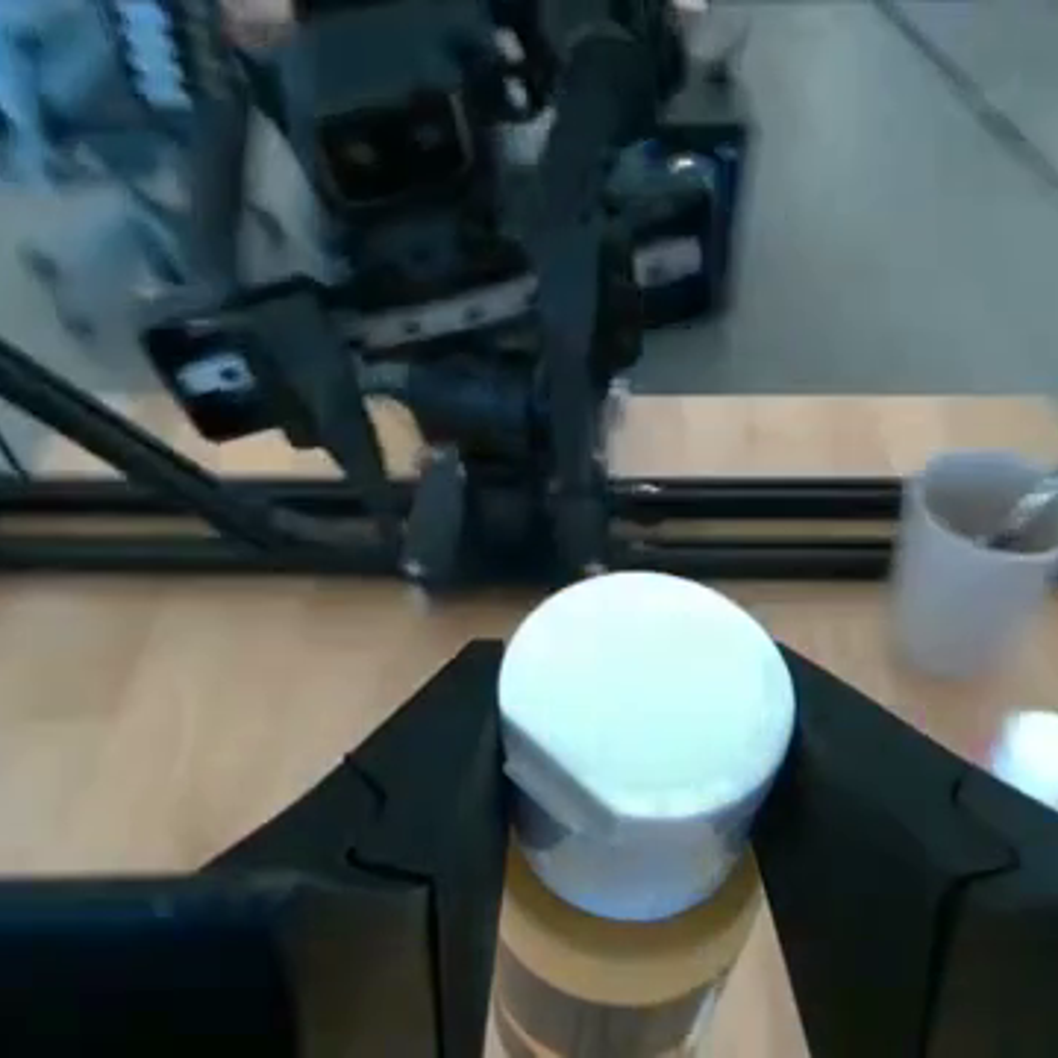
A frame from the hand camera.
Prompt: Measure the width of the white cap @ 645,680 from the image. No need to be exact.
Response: Around 1 inch

